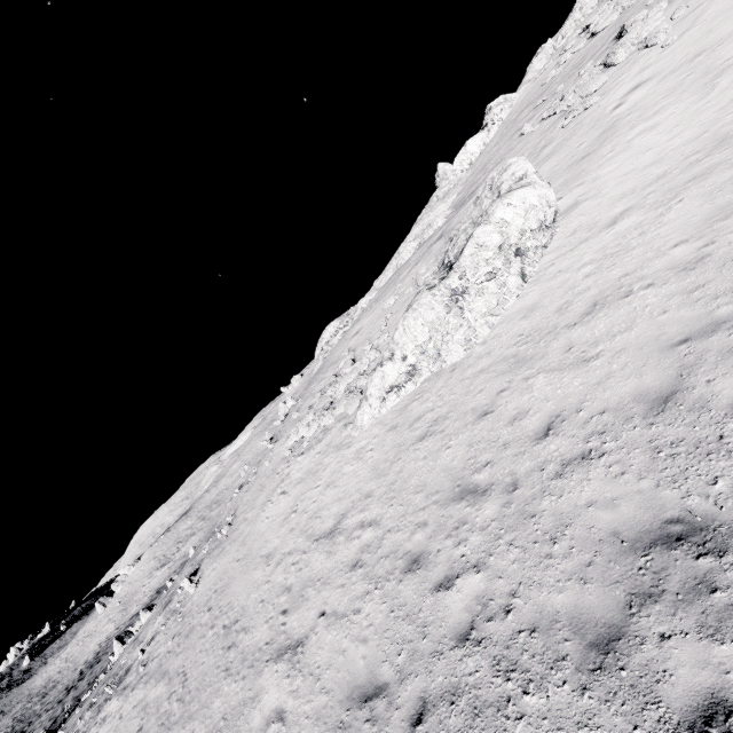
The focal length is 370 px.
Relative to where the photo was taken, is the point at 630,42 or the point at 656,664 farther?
the point at 630,42

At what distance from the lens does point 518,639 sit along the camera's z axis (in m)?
5.41

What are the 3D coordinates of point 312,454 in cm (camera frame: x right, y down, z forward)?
(-258, 416, 1739)

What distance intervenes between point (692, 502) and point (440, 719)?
4.78 metres

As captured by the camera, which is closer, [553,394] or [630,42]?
[553,394]

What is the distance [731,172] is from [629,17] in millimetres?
23649

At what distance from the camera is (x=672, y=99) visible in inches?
559

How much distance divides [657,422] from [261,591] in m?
12.5

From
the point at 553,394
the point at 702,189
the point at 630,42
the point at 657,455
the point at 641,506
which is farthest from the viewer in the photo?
the point at 630,42

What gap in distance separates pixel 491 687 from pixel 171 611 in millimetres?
19791

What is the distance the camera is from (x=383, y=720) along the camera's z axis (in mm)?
6062

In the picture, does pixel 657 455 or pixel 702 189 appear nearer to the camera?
pixel 657 455

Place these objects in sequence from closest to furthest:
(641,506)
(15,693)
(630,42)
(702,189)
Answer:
(641,506)
(702,189)
(630,42)
(15,693)

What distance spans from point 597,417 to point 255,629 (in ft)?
36.6

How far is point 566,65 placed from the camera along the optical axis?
2800 cm

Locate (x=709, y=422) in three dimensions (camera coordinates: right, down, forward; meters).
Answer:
(5.29, 0.86, 5.65)

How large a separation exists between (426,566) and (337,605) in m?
2.88

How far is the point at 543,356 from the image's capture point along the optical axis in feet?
32.5

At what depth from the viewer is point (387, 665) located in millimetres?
6777

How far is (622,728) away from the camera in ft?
12.9

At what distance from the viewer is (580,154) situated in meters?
16.7

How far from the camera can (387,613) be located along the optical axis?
25.2 feet

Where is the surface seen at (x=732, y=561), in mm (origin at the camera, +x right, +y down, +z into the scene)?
(4282, 2285, 4289)
